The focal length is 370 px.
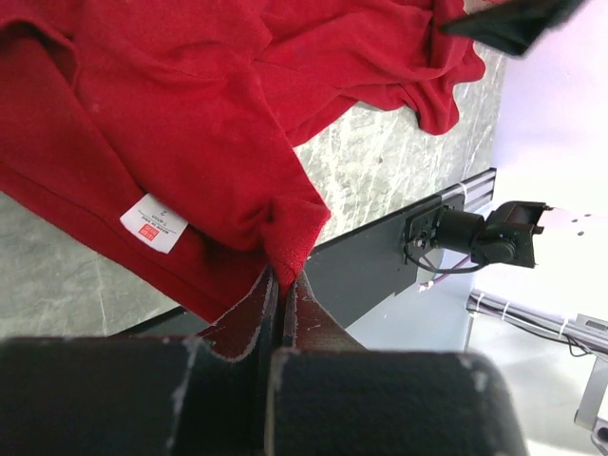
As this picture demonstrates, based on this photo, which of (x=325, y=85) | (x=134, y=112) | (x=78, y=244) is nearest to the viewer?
(x=134, y=112)

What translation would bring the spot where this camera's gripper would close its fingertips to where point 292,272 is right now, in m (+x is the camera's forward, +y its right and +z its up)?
(-0.017, 0.002, 0.003)

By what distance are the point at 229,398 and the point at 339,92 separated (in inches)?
11.71

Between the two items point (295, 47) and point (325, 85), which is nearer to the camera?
point (295, 47)

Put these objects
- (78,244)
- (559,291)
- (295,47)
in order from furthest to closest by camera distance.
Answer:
(559,291) → (295,47) → (78,244)

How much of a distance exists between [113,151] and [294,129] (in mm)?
151

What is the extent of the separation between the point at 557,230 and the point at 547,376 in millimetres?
514

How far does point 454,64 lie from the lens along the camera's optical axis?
40.8 centimetres

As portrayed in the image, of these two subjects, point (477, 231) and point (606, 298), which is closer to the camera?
point (477, 231)

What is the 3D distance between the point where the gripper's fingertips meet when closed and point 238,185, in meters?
0.072

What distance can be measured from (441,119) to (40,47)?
42.9 centimetres

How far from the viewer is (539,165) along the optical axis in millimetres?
722

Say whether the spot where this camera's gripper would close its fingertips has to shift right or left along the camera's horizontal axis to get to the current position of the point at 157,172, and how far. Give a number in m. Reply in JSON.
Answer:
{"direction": "left", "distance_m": 0.070}

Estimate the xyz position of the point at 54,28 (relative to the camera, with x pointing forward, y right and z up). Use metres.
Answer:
(0.166, -0.112, 0.092)

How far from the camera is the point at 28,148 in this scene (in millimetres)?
165

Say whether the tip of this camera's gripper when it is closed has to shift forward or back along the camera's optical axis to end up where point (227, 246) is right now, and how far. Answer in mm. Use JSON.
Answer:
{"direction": "forward", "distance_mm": 51}

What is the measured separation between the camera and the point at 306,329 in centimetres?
8.4

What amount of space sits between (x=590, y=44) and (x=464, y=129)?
0.899ft

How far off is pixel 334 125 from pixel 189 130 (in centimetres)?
18.2

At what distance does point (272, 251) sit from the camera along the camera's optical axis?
149 mm

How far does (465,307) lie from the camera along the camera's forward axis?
33.09 inches

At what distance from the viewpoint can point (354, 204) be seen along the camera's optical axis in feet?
1.344

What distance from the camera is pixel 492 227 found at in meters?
0.489

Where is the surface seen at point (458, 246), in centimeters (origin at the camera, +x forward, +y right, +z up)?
(54.3, 22.8, -2.4)

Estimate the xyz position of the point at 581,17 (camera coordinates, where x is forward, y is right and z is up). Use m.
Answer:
(0.620, 0.469, 0.358)

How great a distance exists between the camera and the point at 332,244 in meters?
0.395

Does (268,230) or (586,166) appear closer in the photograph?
(268,230)
